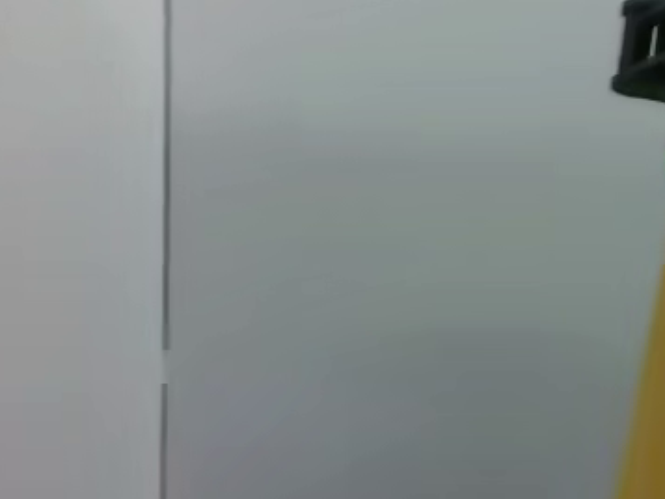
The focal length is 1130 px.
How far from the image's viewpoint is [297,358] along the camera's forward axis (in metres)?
0.843

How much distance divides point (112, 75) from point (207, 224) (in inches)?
5.18

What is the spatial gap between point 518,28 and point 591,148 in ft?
0.337

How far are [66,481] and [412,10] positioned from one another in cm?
40.9

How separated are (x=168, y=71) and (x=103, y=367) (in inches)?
9.06

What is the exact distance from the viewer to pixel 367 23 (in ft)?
2.763

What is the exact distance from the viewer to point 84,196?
758mm

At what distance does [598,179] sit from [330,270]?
0.208m

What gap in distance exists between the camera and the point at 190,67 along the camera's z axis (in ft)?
2.822

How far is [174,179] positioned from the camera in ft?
2.820

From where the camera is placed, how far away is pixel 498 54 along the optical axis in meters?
0.827

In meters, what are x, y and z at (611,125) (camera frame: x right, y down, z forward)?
(0.203, -0.090, 0.814)

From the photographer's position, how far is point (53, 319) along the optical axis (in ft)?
2.380

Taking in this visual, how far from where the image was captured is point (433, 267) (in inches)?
32.62

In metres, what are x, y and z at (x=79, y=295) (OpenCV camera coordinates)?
(-0.164, 0.030, 0.754)

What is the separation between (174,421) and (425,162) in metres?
0.268

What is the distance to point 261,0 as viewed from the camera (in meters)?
0.854

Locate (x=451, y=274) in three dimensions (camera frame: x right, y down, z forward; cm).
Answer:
(8.7, 1.9, 82.6)
